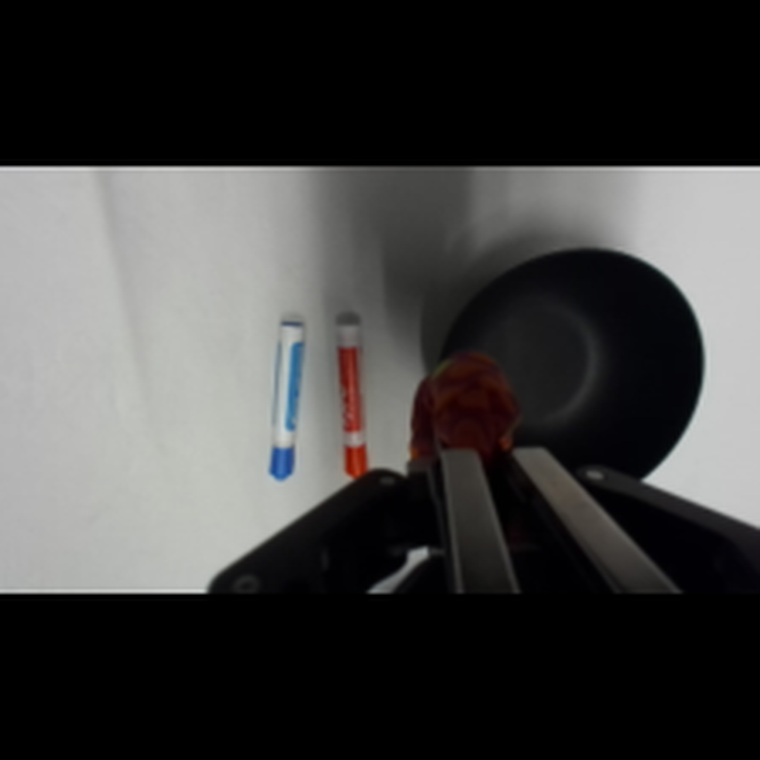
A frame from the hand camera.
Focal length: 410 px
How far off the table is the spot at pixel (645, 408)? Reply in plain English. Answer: Relative to the table, the height of the spot at pixel (645, 408) is 40 millimeters.
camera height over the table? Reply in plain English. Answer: The lens's height over the table is 307 millimeters.
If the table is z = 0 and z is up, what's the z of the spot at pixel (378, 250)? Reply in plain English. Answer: Relative to the table, the height of the spot at pixel (378, 250) is 0 millimeters.
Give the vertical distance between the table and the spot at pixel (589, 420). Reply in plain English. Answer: Measured up from the table, the spot at pixel (589, 420) is at 15 millimeters.
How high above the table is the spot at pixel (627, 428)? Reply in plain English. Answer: The spot at pixel (627, 428) is 36 millimeters above the table.
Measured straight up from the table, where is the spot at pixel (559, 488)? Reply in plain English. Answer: Measured up from the table, the spot at pixel (559, 488) is at 221 millimeters.
